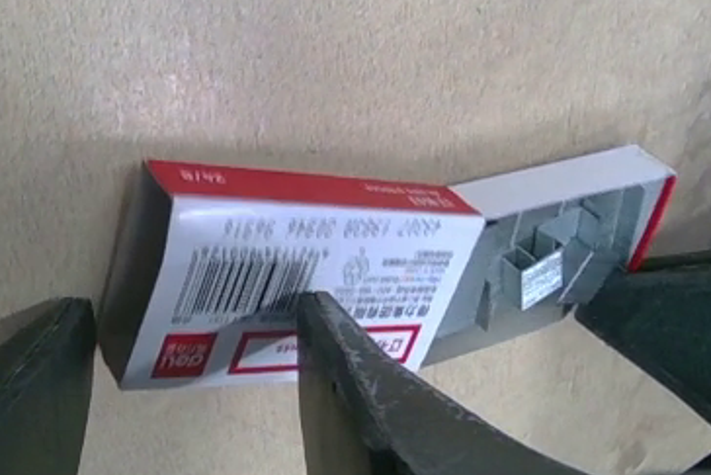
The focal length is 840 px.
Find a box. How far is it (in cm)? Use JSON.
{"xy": [241, 237], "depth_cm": 14.1}
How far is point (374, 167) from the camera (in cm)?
17.3
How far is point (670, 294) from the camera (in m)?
0.187
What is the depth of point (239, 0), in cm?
14.6
